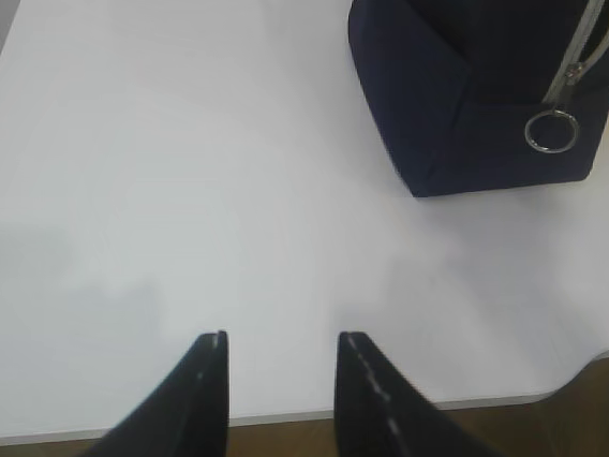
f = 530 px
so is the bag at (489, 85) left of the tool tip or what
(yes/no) No
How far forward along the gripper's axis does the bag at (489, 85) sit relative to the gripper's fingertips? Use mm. 231
